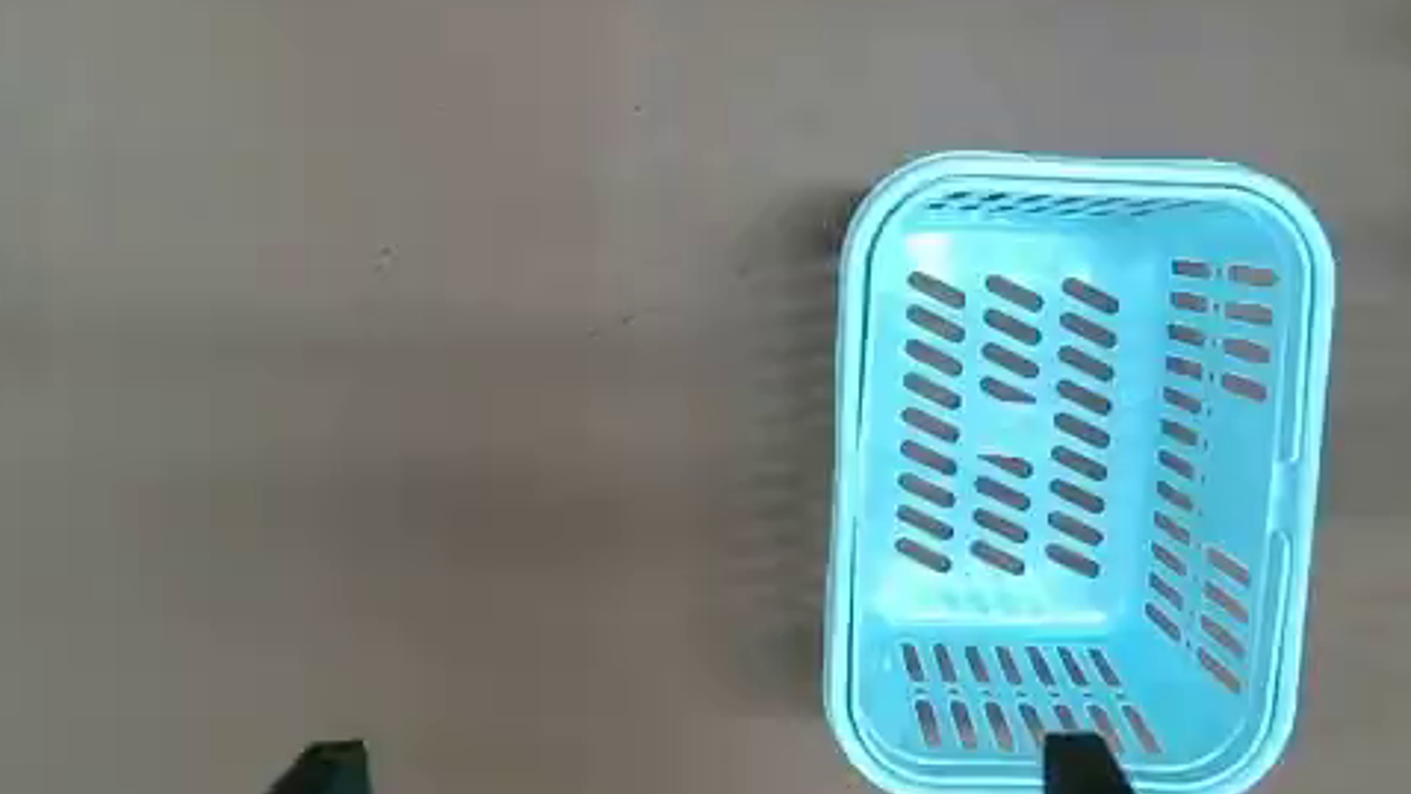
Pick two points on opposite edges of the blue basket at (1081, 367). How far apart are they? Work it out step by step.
True size ~ 19.9 cm
Edge pixels: (836, 472), (1314, 493)
Size in pixels = sqrt((1314 - 836)**2 + (493 - 472)**2) = 478 px
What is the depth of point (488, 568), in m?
0.62
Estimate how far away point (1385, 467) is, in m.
0.62
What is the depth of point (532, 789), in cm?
63.7
